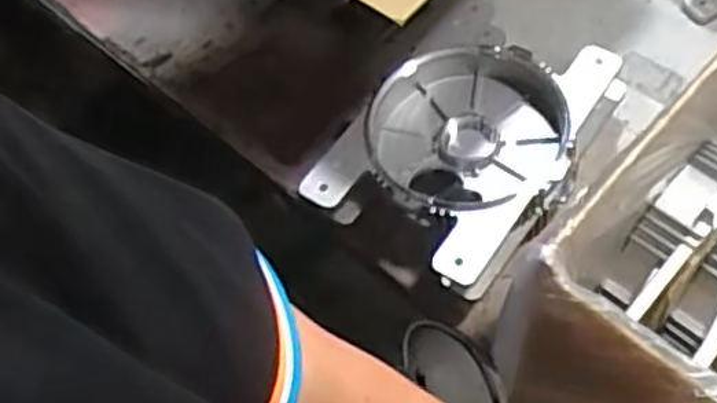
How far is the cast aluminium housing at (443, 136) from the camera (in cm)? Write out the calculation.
Edge pixels: (615, 53), (434, 270)
Physical size ≈ 25.9 cm
Size in the image = √((615 − 434)² + (270 − 53)²) = 283 px
Focal length ≈ 830 px
Depth = focal length × physical size / size in the image = 830 × 25.9 / 283 = 76.0 cm
